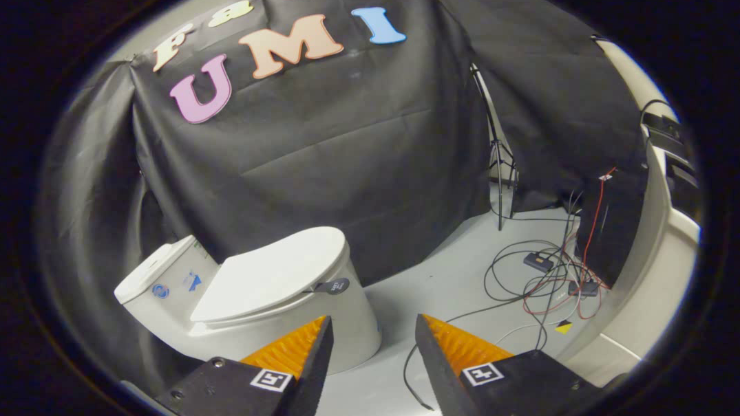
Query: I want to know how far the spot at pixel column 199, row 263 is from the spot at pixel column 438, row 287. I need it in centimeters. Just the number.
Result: 78.5
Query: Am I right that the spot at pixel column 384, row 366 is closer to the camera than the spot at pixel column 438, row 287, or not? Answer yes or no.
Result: Yes.
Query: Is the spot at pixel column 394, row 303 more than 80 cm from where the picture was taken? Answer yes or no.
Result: No.
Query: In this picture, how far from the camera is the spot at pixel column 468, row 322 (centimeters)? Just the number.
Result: 46.4
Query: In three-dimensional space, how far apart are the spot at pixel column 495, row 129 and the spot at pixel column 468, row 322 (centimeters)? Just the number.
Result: 89.7
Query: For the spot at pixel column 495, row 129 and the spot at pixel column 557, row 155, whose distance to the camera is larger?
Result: spot at pixel column 495, row 129
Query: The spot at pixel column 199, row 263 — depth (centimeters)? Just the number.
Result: 51.8
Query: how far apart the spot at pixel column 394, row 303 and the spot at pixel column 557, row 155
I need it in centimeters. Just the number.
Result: 96.5
